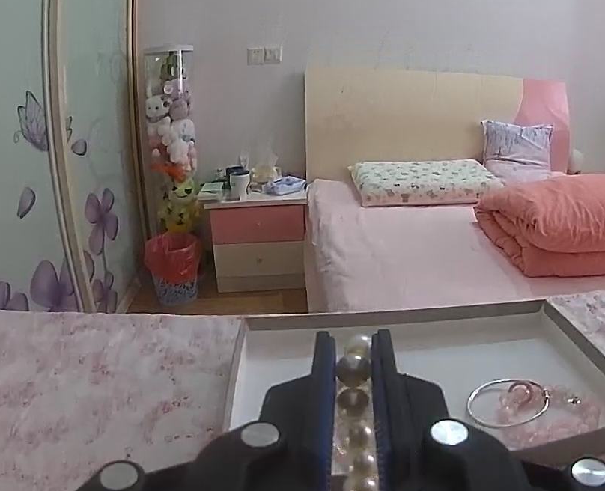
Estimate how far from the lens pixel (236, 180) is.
2.16 meters
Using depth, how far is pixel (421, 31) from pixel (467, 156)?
0.72 meters
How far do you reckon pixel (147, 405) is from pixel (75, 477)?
0.10 meters
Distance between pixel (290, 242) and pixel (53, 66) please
1.29 meters
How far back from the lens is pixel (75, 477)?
0.29 meters
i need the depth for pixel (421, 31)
2.17 meters
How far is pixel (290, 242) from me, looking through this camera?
2.14 meters
